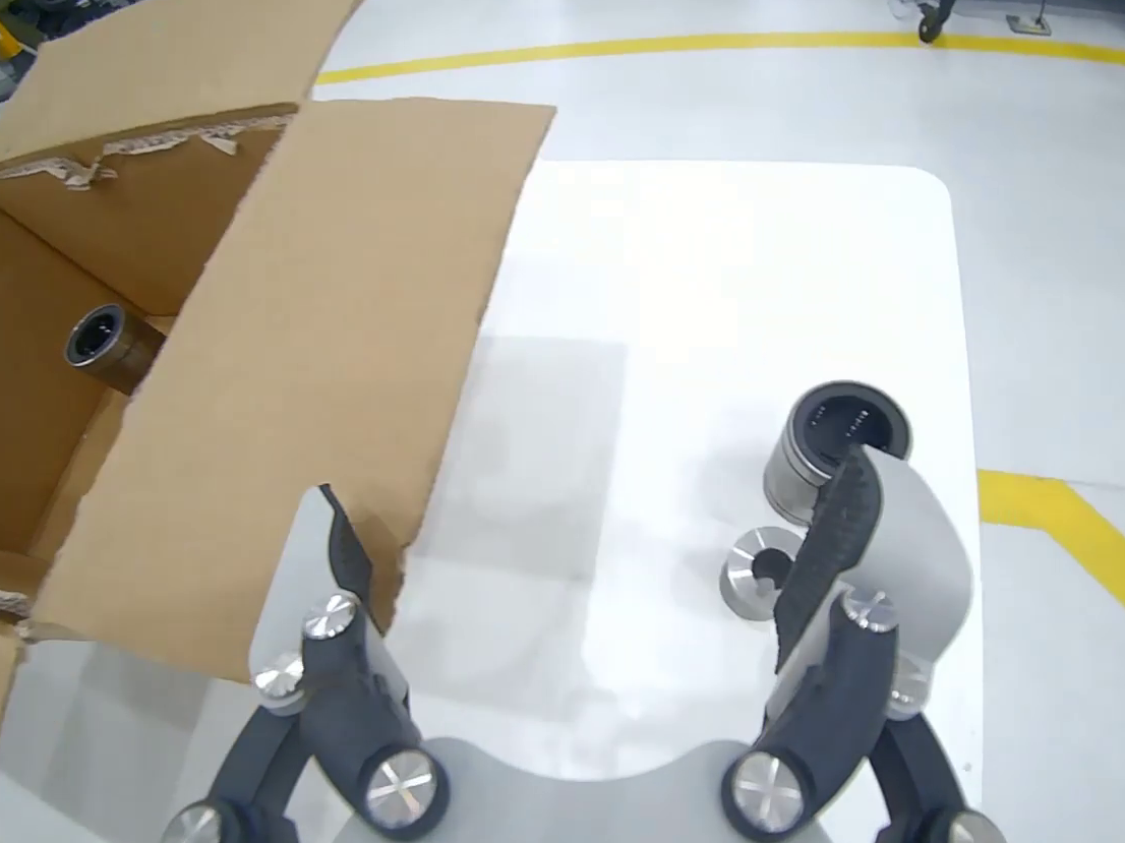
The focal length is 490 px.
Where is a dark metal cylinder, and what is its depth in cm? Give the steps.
Position in the image: (99, 340)
Edge pixels: (94, 377), (131, 312)
Size in pixels = sqrt((131 - 94)^2 + (377 - 312)^2) = 75 px
Actual size: about 4.8 cm
Depth = focal length * actual size / size in pixels = 490 * 4.8 / 75 = 31.4 cm
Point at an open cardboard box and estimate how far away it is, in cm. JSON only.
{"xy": [308, 328], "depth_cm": 15.2}
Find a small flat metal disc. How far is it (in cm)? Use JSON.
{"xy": [755, 570], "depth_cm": 21.4}
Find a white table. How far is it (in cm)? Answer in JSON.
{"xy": [733, 276], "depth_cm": 33.1}
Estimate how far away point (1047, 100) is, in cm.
116.9
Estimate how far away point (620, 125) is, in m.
1.383
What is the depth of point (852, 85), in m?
1.291
